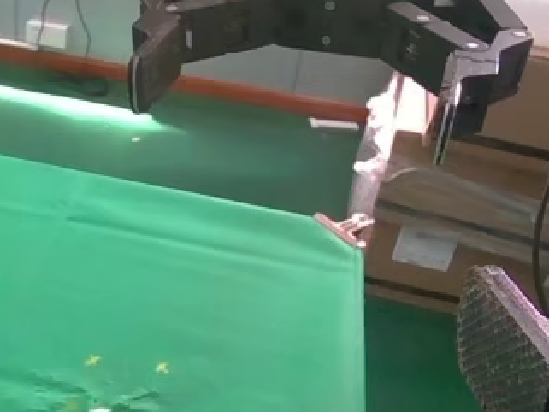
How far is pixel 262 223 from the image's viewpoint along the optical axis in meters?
0.895

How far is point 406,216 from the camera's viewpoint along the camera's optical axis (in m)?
1.925

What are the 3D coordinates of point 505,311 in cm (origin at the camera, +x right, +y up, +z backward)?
(4.1, -1.9, -14.0)

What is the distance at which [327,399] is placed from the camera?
65.0cm

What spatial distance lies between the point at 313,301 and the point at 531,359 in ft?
2.123

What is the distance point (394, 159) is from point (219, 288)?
1.162m

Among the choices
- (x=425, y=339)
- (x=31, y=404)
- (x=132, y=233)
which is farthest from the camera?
(x=425, y=339)

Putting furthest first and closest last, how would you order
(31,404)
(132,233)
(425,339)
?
1. (425,339)
2. (132,233)
3. (31,404)

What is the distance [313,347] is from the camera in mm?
707

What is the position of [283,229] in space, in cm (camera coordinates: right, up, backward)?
(0.8, -2.9, -89.2)

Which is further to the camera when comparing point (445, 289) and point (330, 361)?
point (445, 289)

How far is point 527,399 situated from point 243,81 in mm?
3067

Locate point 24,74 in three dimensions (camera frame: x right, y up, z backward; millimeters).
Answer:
(-1061, 561, -3089)

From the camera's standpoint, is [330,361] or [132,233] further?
[132,233]

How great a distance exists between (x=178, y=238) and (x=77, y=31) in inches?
95.02

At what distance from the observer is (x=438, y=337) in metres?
1.985

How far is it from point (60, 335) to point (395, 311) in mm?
1494

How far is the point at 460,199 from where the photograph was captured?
188.9 centimetres

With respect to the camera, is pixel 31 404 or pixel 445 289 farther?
pixel 445 289

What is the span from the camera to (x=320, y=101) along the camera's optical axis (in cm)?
314.3

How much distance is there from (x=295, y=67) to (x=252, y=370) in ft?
8.340

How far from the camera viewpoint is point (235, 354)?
681mm

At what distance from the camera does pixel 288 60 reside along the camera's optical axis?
310.1 cm
